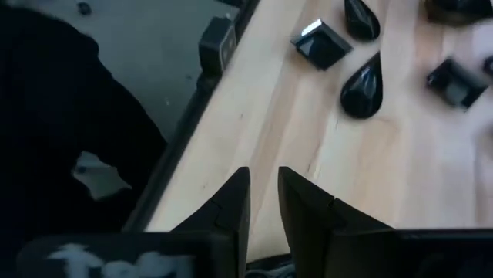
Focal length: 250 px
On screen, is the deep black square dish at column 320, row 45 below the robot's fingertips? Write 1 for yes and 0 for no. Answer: 0
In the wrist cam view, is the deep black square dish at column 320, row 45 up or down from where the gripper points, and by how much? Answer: up 54 mm
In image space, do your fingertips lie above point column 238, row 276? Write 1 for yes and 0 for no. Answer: 1
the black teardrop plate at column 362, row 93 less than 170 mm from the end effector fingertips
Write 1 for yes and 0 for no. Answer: 0
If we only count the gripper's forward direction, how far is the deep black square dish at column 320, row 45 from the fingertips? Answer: 257 mm
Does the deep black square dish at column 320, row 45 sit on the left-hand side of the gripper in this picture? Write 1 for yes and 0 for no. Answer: 0
